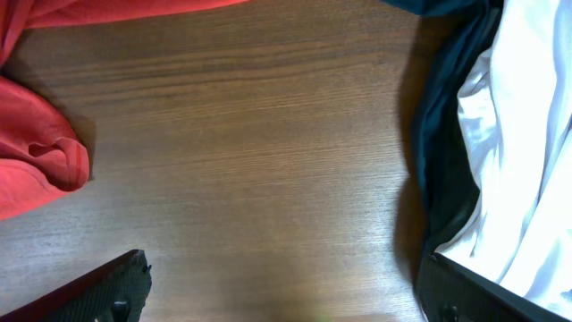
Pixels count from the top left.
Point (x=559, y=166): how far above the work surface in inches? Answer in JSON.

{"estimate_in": 2.2}

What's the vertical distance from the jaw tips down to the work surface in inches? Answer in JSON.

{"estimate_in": 7.9}

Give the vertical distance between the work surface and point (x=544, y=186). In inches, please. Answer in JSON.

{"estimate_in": 2.2}

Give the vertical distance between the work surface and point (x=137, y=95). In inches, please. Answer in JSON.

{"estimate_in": 0.0}

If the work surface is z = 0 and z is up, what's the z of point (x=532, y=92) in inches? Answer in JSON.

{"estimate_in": 1.9}

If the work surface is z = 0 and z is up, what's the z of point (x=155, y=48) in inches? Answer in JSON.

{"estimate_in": 0.0}

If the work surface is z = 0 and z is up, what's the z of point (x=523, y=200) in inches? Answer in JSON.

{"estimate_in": 2.2}

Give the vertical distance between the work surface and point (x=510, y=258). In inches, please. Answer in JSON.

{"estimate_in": 2.0}

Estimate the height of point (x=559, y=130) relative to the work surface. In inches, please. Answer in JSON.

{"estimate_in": 2.0}

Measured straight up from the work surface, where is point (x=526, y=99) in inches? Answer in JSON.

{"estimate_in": 1.9}

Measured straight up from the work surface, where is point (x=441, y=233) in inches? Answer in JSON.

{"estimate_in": 1.6}

